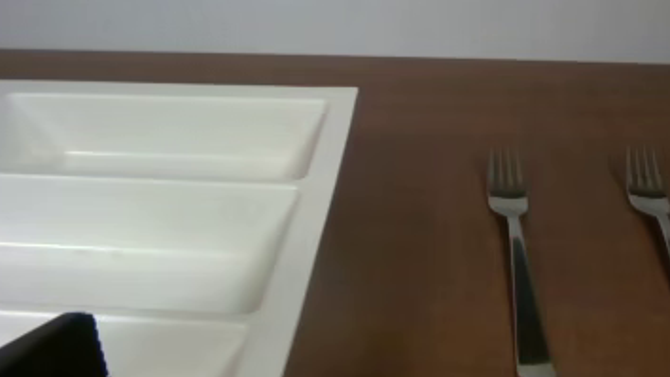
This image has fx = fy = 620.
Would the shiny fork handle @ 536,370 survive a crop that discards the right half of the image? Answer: no
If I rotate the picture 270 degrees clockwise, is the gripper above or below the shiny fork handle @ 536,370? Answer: below
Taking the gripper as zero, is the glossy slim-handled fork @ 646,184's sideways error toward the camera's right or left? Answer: right
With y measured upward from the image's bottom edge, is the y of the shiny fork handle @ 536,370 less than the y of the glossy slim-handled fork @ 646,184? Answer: yes
